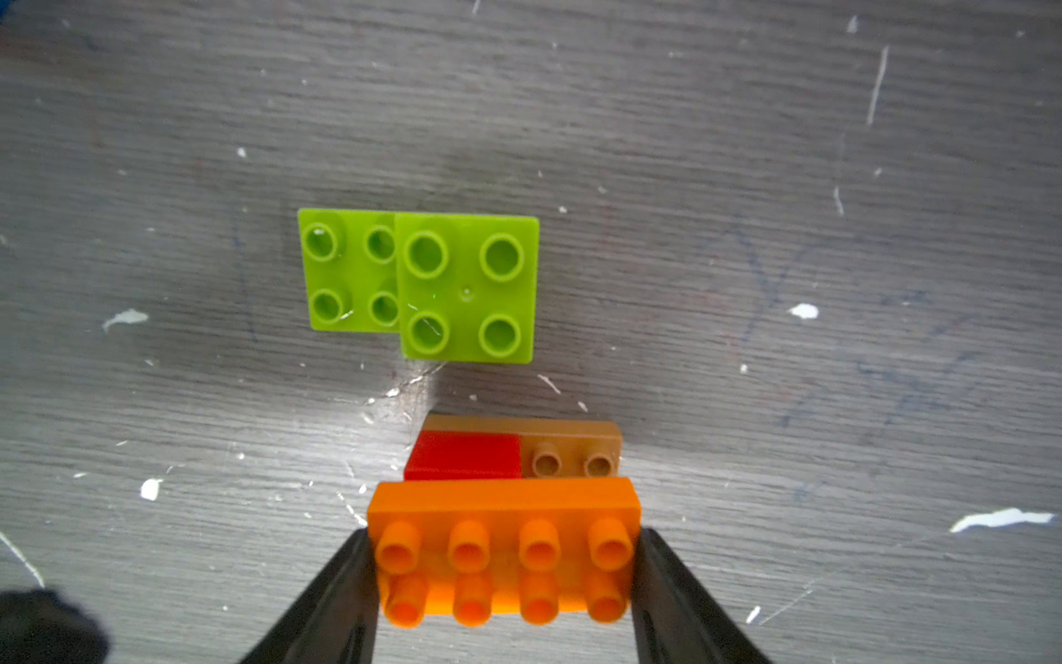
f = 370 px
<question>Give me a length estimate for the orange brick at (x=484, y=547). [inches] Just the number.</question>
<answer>2.2</answer>
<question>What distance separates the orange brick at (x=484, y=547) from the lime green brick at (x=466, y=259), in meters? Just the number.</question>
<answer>0.057</answer>
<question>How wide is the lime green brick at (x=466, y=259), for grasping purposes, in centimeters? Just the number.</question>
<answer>3.0</answer>
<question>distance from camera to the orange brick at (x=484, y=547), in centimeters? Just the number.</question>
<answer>7.9</answer>
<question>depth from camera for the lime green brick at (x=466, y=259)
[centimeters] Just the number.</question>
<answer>7.8</answer>
